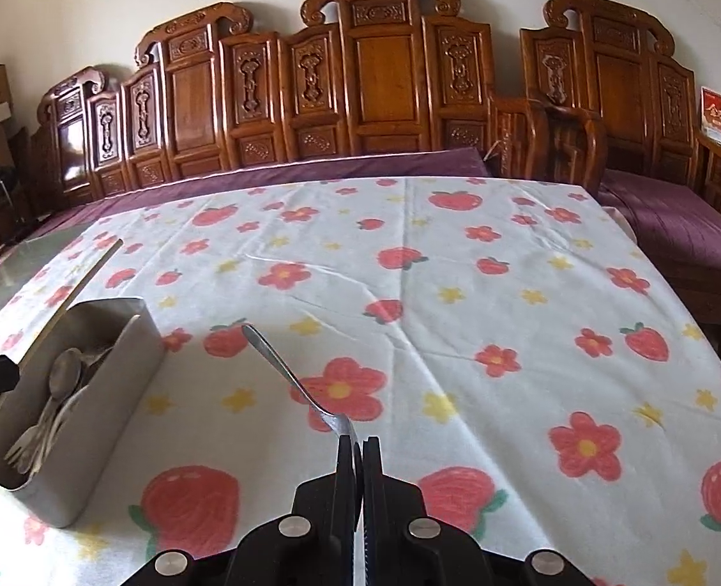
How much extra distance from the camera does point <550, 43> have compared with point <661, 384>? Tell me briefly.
The extra depth of point <550, 43> over point <661, 384> is 759 mm.
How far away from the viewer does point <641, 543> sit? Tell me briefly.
Measured from the camera, point <641, 543> is 149 mm away.
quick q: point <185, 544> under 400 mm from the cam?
Yes
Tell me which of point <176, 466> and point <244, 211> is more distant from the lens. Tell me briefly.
Seen from the camera, of point <176, 466> and point <244, 211> the further one is point <244, 211>.
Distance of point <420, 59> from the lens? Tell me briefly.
The camera sees point <420, 59> at a depth of 1105 mm.
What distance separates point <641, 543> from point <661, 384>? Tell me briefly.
A string stretched from point <641, 543> to point <661, 384> would measure 144 mm.
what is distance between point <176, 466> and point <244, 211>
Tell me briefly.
The vector from point <176, 466> to point <244, 211> has a length of 453 mm.
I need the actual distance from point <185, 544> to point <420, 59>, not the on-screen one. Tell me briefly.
As the crow flies, point <185, 544> to point <420, 59> is 1330 mm.
